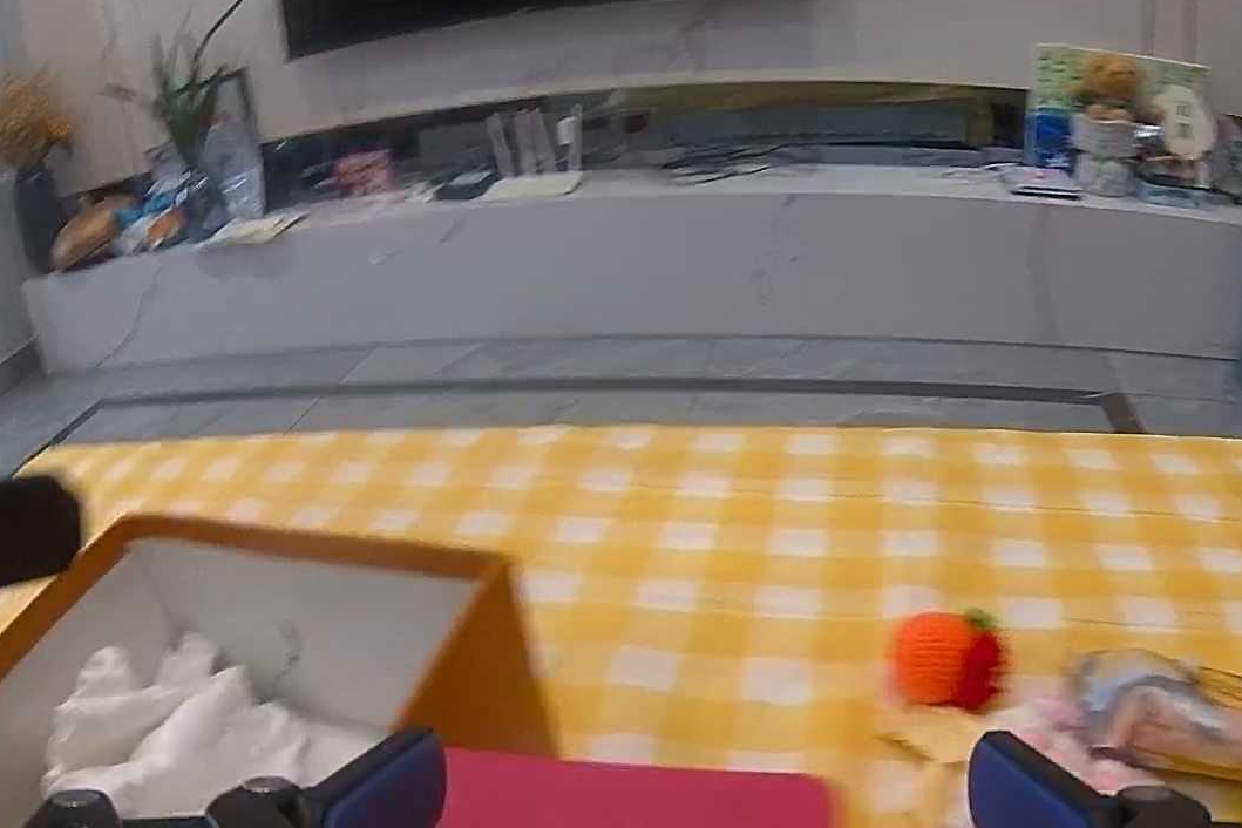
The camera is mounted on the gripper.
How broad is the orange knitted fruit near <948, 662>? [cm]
The orange knitted fruit near <948, 662>: about 5.0 cm.

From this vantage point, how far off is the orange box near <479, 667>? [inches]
Maybe 10.6 in.

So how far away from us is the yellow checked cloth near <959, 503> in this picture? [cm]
Looks like 48.7 cm.

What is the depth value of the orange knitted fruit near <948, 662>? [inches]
13.7 in from the camera.

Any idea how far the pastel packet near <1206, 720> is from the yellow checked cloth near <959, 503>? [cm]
Somewhere around 22.2 cm.

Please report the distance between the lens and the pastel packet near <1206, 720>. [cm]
About 28.8 cm from the camera.

